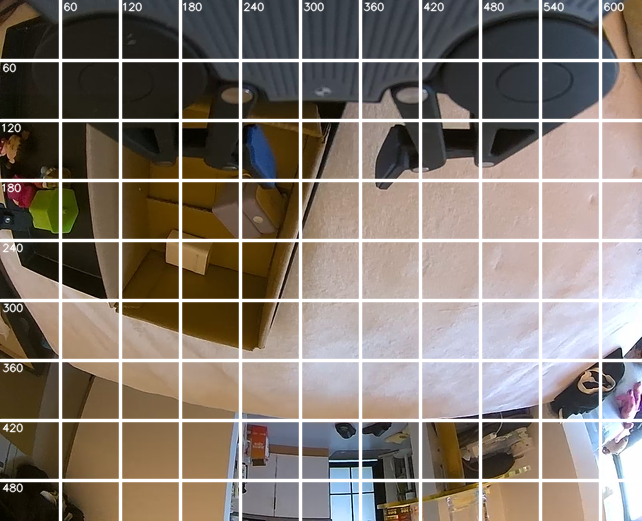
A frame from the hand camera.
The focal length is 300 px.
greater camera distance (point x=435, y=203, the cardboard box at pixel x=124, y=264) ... point x=435, y=203
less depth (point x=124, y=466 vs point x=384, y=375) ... point x=384, y=375
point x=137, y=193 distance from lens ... 0.221 m
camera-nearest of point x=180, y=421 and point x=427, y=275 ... point x=427, y=275
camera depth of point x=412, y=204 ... 0.270 m
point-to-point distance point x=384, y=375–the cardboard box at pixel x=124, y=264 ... 0.440 m
